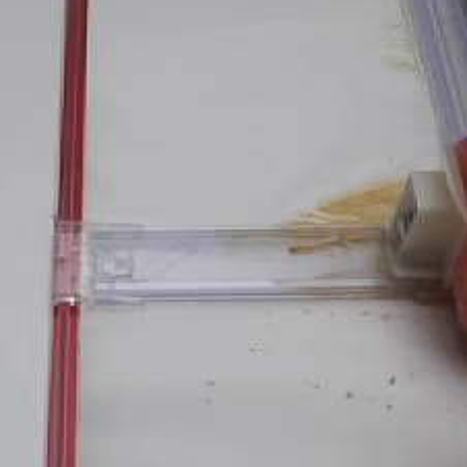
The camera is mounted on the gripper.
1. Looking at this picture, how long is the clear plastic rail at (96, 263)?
13.4 cm
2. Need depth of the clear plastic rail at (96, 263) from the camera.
40.9 cm
